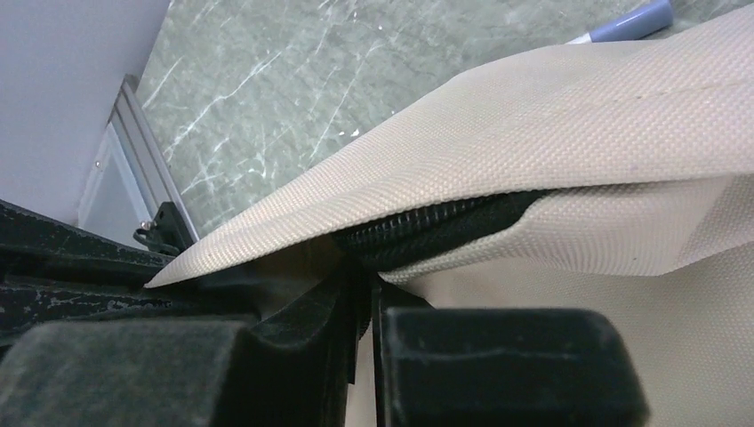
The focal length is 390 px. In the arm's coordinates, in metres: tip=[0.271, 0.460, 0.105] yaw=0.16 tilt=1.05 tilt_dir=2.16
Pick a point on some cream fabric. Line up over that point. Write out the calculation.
Cream fabric: at (613, 122)
Where the gripper would land: (369, 260)
Gap right in the picture ~ 0.086 m
Gap up in the picture ~ 0.031 m
Picture right, in the arm's axes = (cos(yaw), sin(yaw)) = (cos(0.16), sin(0.16)) = (0.987, 0.159)
Picture up, in the arm's axes = (-sin(yaw), cos(yaw)) = (-0.159, 0.987)
Move = gap right * picture right + gap up * picture up = 0.086 * (0.987, 0.159) + 0.031 * (-0.159, 0.987) = (0.080, 0.044) m
Target = tip + move = (0.271, 0.460) + (0.080, 0.044) = (0.351, 0.504) m
Distance to move = sqrt(0.080**2 + 0.044**2) = 0.091 m
Lined up already (within 0.02 m)? 0.091 >= 0.02, so no
